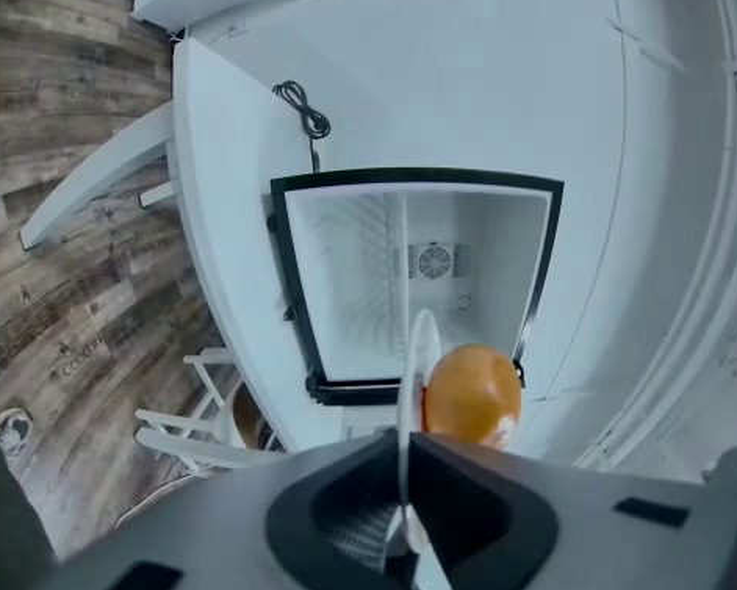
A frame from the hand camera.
Operator: What's the 3D distance the surface at [559, 315] to the surface at [332, 229]? Roughly is fine. Use a full sentence.
Robot: From the surface at [559, 315] to the surface at [332, 229] it is 1344 millimetres.
Operator: What depth does the camera see the surface at [559, 315] at? Roughly is fine. Use a full sentence.
Robot: From the lens, the surface at [559, 315] is about 1109 millimetres away.
Operator: From where the camera sits, does the surface at [196, 362] lie nearer than the surface at [467, 288]? Yes or no?
Robot: No.
Operator: Find the difference in distance from the camera, the surface at [506, 113] versus the surface at [265, 345]. Roughly is fine. Use a full sentence.
Robot: Depth-wise, the surface at [506, 113] exceeds the surface at [265, 345] by 234 millimetres.
Operator: Find the depth of the surface at [288, 155]. Roughly is fine. Use a full sentence.
Robot: The picture puts the surface at [288, 155] at a depth of 440 millimetres.
Operator: Find the distance between the surface at [332, 229] and the camera. Roughly is fine. Use a full sentence.
Robot: The range from the camera to the surface at [332, 229] is 555 millimetres.
